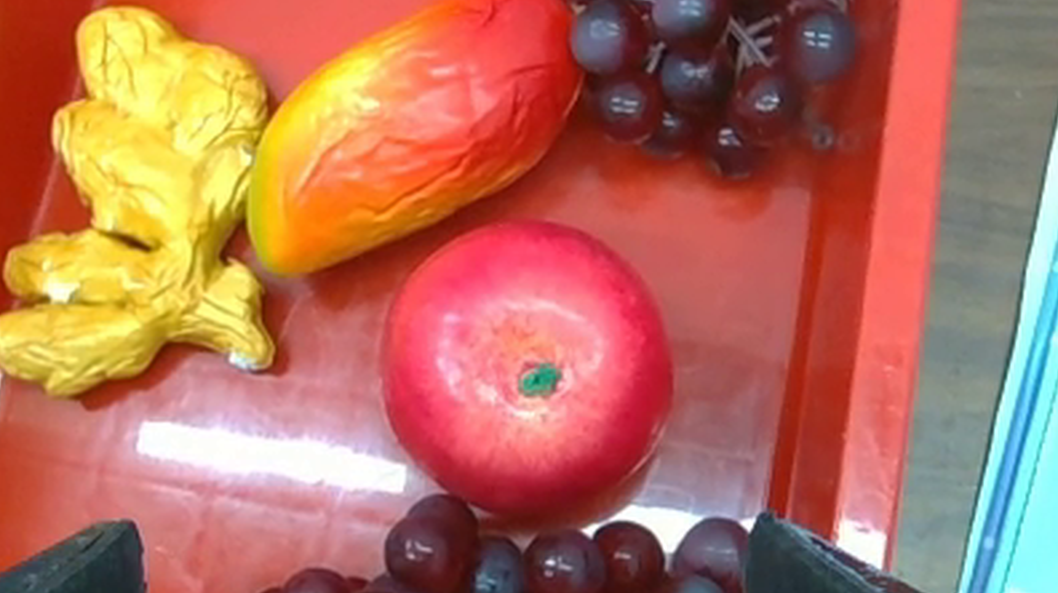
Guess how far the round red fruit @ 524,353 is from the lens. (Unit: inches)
9.8 in from the camera.

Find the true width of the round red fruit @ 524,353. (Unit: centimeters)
Something like 7.1 cm.

